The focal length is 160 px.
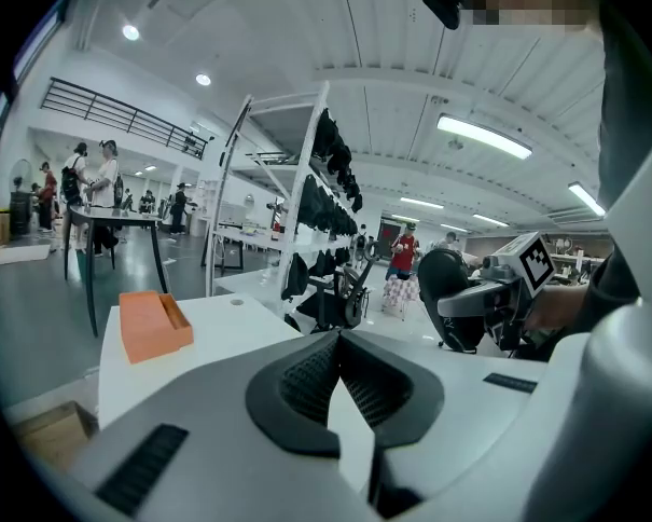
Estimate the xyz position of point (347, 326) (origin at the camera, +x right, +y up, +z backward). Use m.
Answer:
(0.185, -0.574, -1.370)

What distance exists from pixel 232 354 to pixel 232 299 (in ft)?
1.16

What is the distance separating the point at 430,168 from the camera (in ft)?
8.24

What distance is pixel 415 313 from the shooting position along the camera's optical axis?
2812 millimetres

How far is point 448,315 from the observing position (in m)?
0.17

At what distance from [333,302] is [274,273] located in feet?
2.12

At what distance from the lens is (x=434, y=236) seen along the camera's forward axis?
14.318 ft

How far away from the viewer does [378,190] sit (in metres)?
4.42

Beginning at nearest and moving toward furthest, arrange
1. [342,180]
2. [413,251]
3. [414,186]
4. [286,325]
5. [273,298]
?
[286,325]
[273,298]
[342,180]
[413,251]
[414,186]

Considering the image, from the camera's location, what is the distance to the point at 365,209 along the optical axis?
458.7cm

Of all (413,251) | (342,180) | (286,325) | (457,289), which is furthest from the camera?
(413,251)

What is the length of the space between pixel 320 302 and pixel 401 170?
11.686 ft

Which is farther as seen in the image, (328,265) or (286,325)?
(328,265)

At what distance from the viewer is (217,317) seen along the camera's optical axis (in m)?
0.54

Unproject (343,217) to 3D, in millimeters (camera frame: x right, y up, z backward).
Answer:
(163, 416, -1508)

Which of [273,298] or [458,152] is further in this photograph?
[458,152]

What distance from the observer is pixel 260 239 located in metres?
0.89

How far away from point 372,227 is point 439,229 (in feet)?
6.97

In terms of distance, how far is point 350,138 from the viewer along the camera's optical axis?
8.353 feet

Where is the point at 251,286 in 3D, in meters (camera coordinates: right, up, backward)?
(-0.541, -0.186, -1.132)

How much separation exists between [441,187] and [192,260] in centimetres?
561.2

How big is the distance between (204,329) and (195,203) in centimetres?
555.2

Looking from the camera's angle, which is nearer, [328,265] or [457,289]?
[457,289]
